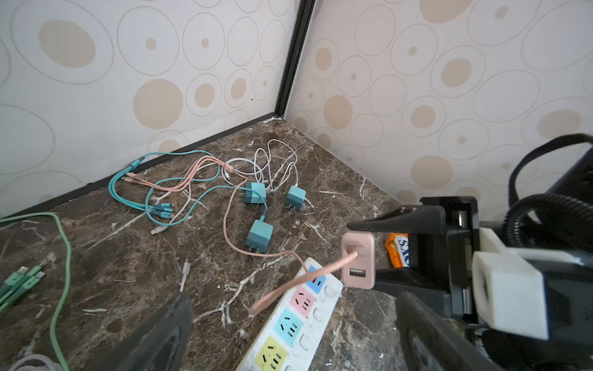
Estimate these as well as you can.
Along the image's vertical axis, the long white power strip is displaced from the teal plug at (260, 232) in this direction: down.
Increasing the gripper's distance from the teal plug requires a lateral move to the right.
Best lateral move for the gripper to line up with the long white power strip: left.
